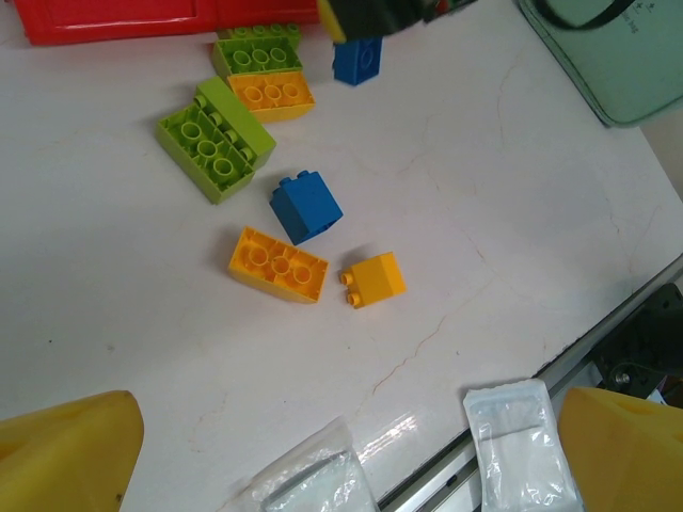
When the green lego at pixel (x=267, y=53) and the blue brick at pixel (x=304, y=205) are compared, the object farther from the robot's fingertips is the green lego.
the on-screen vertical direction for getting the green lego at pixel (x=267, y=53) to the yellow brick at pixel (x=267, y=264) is down
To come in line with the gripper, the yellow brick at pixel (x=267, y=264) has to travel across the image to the right.
